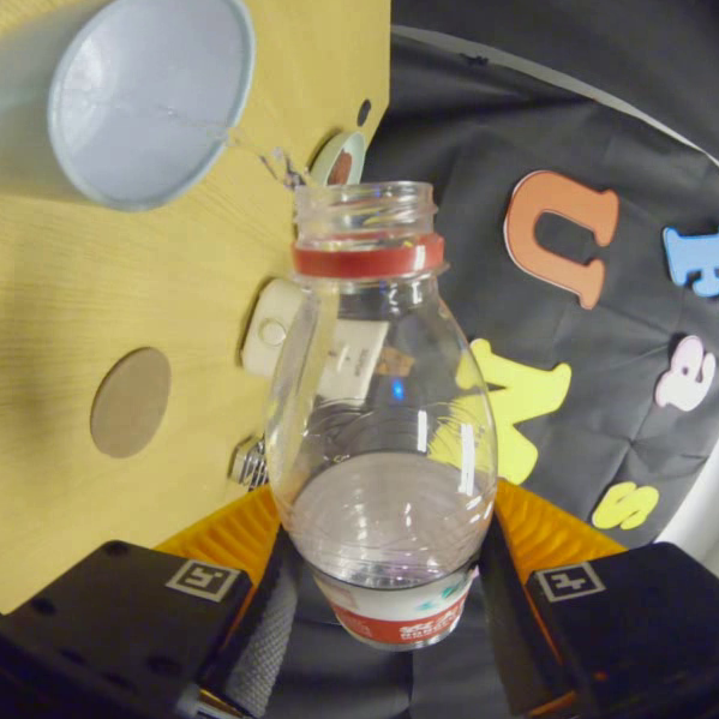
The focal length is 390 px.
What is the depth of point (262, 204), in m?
0.464
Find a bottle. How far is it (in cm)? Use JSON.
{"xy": [382, 433], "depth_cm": 8.5}
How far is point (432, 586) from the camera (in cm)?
9.2
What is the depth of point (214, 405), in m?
0.521
